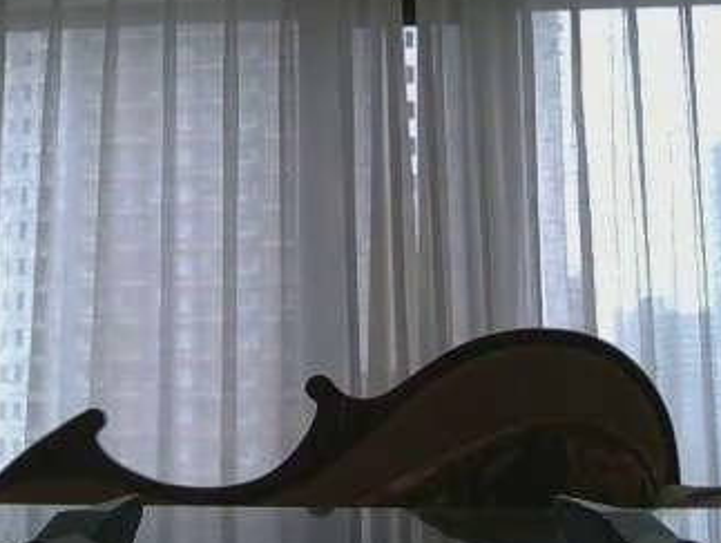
(1) Depth of pixel column 309, row 468 from the viewer? Round it. Tell me briefly.
Solution: 2.0 m, roughly.
(2) Please determine how far apart pixel column 655, row 468 and pixel column 157, row 425 are. Round it. Tell me briefly.
Solution: Straight line: 1.5 m.
(3) How much farther from the camera is pixel column 1, row 195 than pixel column 369, row 441? Round it. Tell me briefly.
Solution: My estimate is 0.7 m.
(4) Is pixel column 157, row 425 nearer than 1 m to the camera or not? Return a boolean.
Solution: false
(5) Please tell me the depth of pixel column 664, row 474 as seen from the camera. Round it. Tell me briefly.
Solution: Close to 1.9 m.
(6) i need the depth for pixel column 175, row 445
Round it. Tell me briefly.
Solution: Maybe 2.6 m.
